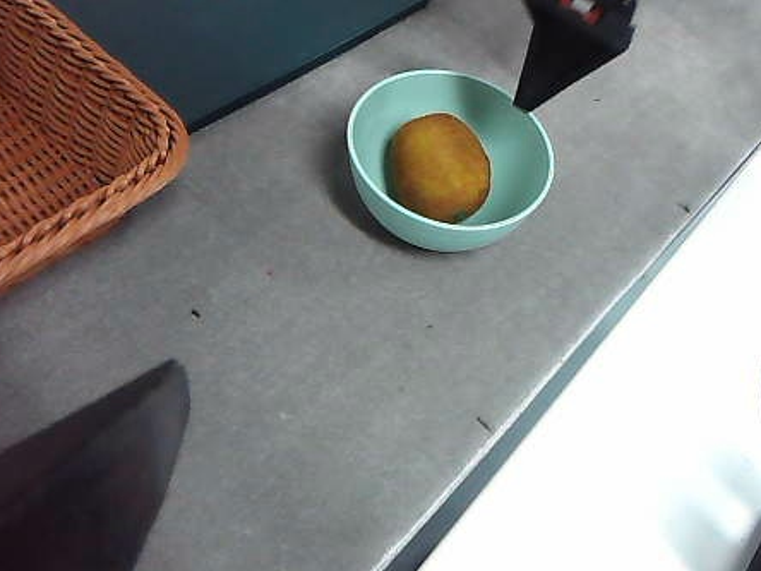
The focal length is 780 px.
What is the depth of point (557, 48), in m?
0.435
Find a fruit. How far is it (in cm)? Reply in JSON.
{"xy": [437, 156], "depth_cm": 44.5}
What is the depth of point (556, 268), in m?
0.474
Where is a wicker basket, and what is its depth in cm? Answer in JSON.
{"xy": [41, 138], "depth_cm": 42.8}
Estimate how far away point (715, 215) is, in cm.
53.2
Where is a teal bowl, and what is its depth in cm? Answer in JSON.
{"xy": [513, 138], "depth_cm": 48.0}
